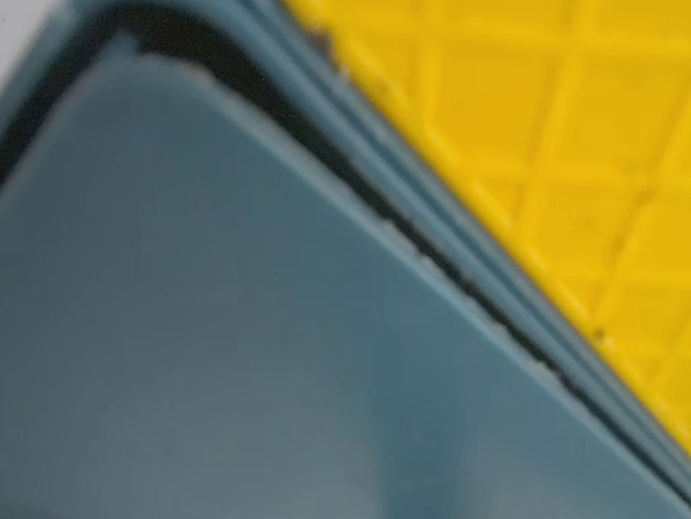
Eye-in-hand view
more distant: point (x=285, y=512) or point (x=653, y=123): Point (x=285, y=512).
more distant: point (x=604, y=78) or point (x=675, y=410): Point (x=675, y=410).
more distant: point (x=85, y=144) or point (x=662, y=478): Point (x=662, y=478).
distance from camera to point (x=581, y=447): 7.4 cm.
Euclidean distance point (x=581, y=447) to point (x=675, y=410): 1.3 cm.
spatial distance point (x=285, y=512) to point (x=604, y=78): 7.5 cm.
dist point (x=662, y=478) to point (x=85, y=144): 8.7 cm.
